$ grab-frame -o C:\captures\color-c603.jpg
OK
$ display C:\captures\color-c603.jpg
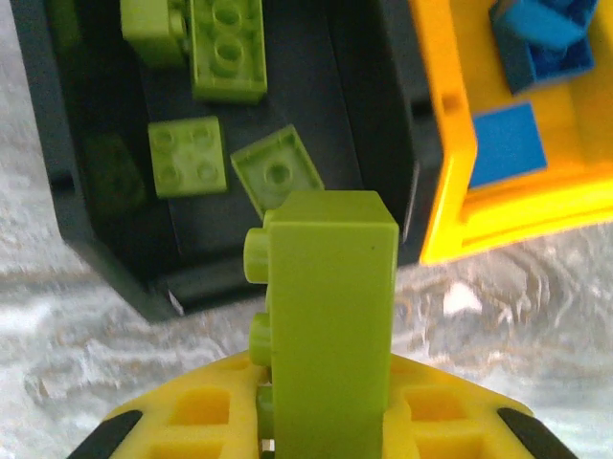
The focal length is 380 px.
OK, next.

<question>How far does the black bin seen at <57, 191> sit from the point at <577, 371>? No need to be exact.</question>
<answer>Approx. 0.26 metres.</answer>
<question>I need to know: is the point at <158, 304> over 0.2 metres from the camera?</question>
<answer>Nope.</answer>
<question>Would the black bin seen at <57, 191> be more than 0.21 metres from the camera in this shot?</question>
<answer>Nope.</answer>
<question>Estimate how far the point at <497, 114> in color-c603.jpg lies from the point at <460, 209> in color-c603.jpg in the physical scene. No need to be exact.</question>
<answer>Approx. 0.05 metres.</answer>
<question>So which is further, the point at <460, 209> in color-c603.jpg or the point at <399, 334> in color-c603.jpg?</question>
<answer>The point at <399, 334> in color-c603.jpg.</answer>
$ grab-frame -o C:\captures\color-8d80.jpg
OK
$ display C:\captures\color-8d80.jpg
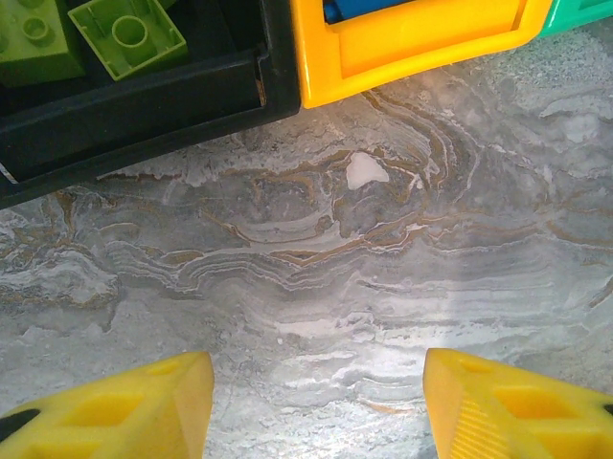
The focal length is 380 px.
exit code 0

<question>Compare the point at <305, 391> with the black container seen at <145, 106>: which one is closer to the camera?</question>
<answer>The black container seen at <145, 106>.</answer>
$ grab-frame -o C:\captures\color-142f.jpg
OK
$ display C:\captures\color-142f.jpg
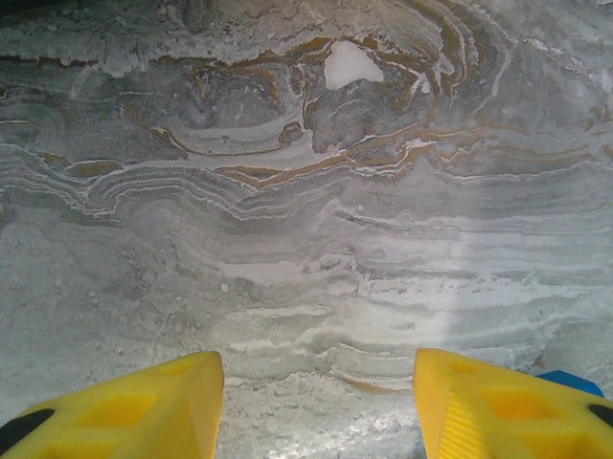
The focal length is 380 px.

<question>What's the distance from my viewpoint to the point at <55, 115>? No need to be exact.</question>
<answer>Approx. 0.12 metres.</answer>
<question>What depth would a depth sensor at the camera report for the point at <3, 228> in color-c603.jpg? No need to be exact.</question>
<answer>Approx. 0.18 metres.</answer>
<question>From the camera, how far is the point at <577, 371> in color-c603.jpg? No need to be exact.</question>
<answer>Approx. 0.21 metres.</answer>
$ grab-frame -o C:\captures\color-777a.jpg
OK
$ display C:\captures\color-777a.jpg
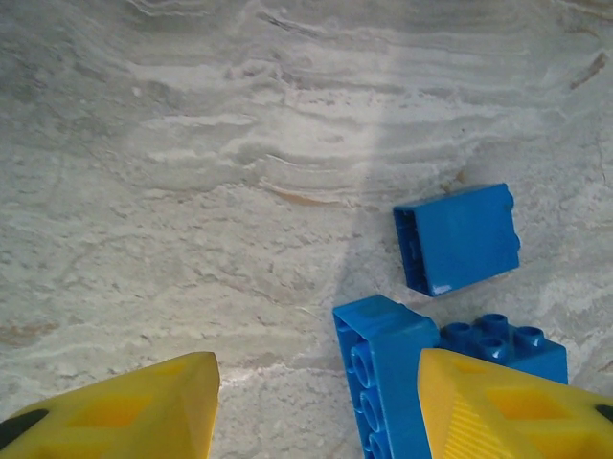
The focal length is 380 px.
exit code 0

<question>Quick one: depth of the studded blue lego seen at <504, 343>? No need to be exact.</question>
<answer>Approx. 0.13 metres.</answer>
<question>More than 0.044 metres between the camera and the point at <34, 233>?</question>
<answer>Yep.</answer>
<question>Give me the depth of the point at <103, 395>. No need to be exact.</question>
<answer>Approx. 0.07 metres.</answer>
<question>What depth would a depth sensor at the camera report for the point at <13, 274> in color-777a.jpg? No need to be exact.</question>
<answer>Approx. 0.11 metres.</answer>
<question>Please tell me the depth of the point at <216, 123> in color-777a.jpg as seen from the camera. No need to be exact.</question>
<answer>Approx. 0.12 metres.</answer>
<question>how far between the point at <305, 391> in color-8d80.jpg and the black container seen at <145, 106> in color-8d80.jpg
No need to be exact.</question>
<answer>Approx. 0.13 metres.</answer>
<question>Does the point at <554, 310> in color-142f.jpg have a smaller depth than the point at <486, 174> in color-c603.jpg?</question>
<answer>Yep.</answer>
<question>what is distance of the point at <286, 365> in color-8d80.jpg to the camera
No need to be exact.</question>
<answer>Approx. 0.17 metres.</answer>
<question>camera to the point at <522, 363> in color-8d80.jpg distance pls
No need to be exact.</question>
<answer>Approx. 0.19 metres.</answer>
